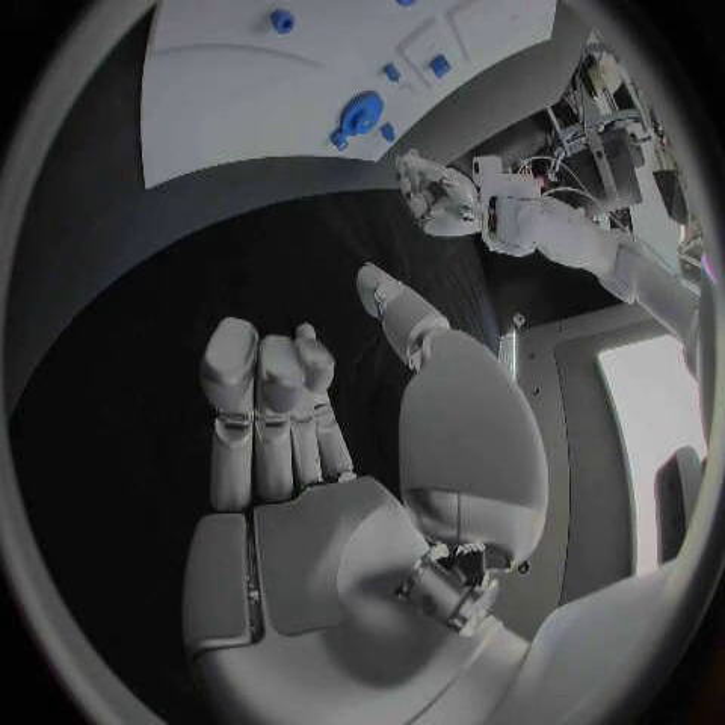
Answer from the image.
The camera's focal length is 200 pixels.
Question: quick q: the spot at (269, 160) under 0.09 m from the cam? (Y/N)
Answer: N.

Question: Say how far the spot at (206, 162) is from the spot at (269, 160). In metres, please. Just the number.
Answer: 0.088

Question: What's the 3D distance the spot at (266, 153) to the spot at (252, 178) (metres)? Just the number.
Answer: 0.040

Question: What's nearer the camera in this picture, the spot at (266, 153) or the spot at (213, 168)?
Answer: spot at (213, 168)

